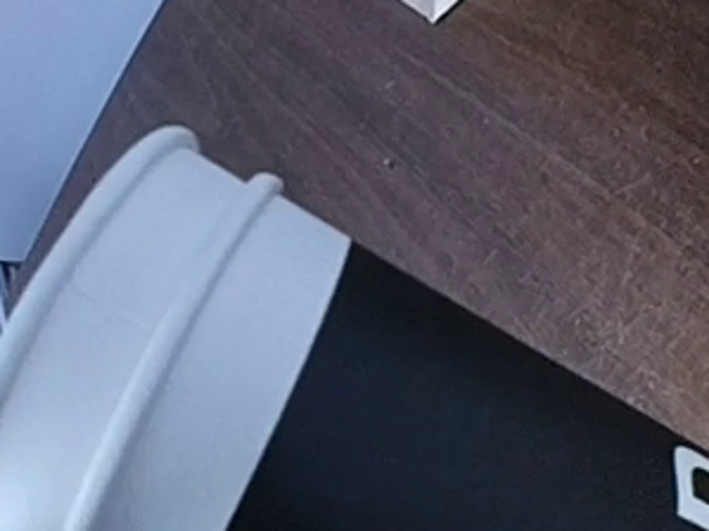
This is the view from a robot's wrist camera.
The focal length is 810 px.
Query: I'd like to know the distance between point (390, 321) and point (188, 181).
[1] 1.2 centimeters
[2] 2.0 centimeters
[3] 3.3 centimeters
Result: 3
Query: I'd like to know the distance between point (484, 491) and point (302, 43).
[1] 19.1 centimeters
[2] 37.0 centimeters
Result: 2
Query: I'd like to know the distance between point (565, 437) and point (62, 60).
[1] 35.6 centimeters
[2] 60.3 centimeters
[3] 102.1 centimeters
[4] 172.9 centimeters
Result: 2
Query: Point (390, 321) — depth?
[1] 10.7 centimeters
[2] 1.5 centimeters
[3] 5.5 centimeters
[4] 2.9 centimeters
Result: 1
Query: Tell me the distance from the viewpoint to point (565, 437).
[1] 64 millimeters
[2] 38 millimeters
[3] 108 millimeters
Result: 3
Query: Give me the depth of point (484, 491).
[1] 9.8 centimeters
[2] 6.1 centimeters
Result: 1
